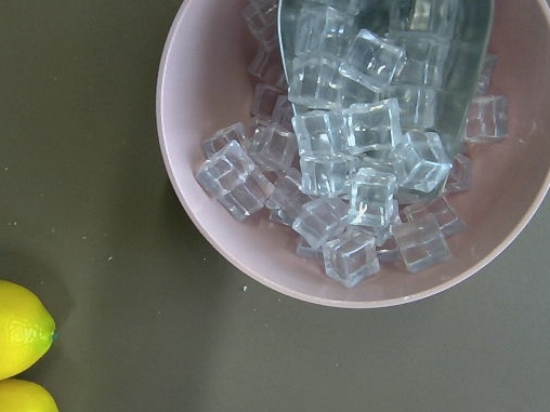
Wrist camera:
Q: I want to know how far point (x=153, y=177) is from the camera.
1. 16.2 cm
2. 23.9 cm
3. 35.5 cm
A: 3
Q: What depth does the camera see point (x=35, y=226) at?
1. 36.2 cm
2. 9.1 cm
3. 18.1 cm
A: 1
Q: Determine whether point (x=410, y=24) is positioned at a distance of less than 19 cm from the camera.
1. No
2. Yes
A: 1
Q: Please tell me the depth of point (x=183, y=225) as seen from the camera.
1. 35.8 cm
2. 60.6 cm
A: 1
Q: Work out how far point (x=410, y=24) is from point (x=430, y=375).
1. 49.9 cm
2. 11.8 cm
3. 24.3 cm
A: 3
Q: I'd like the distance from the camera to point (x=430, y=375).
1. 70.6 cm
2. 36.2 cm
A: 2
